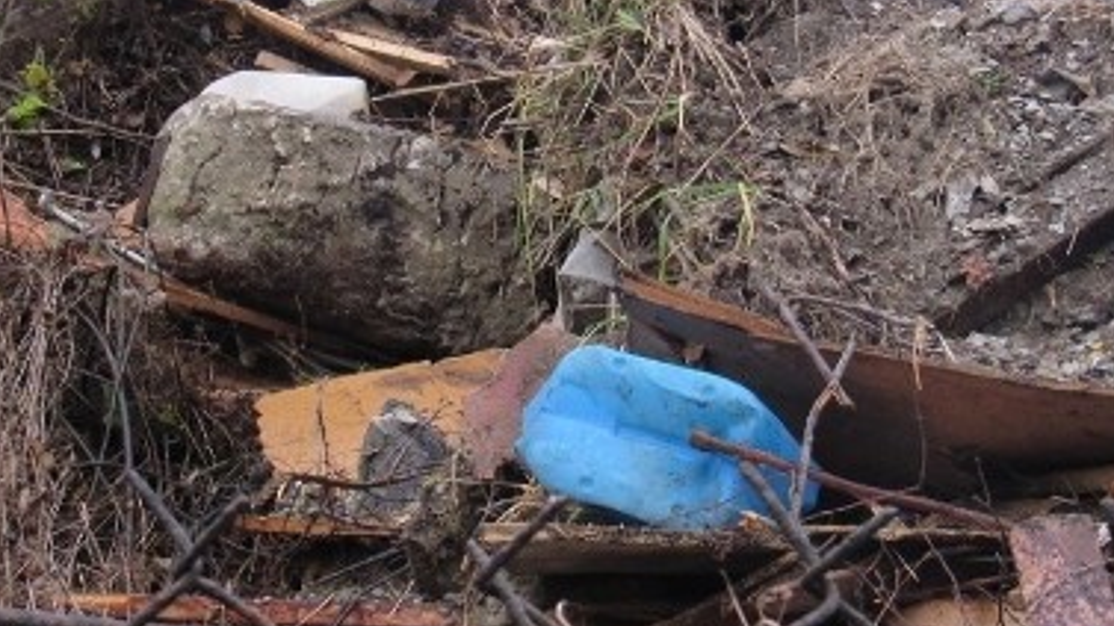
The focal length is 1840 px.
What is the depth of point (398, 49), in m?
5.29
